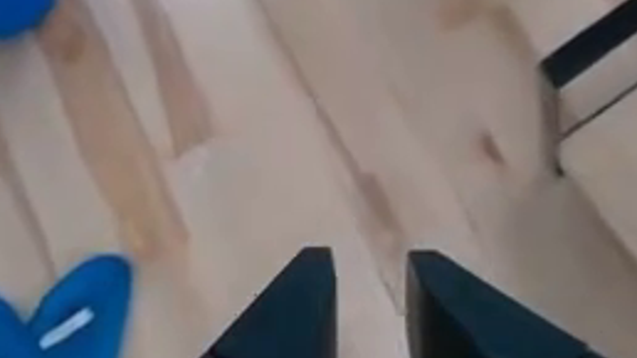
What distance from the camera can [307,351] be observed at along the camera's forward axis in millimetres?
75

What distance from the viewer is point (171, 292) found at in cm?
46.9

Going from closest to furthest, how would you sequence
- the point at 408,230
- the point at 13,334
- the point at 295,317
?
the point at 295,317 → the point at 408,230 → the point at 13,334

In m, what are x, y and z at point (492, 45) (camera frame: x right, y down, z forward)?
(0.096, -0.074, 0.441)

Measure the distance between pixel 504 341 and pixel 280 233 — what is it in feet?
1.248

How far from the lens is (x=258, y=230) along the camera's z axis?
46.1 cm

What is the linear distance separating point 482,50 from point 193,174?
18.1cm

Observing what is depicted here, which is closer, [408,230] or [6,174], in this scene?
[408,230]

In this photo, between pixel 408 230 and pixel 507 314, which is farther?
pixel 408 230

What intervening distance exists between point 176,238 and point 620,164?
0.248m

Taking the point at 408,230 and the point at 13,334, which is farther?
the point at 13,334

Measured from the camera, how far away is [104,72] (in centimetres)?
50.3

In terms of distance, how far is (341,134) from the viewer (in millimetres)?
456

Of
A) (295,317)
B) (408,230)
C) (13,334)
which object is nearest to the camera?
(295,317)

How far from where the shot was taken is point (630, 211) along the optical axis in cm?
36.6

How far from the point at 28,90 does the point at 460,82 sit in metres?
0.276

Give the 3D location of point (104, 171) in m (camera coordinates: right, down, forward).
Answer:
(-0.131, -0.005, 0.492)

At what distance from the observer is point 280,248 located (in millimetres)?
456

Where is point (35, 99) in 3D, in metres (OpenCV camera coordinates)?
(-0.182, -0.051, 0.513)

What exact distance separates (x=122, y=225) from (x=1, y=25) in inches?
5.84

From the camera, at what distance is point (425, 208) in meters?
0.437

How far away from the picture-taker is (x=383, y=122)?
0.451 meters
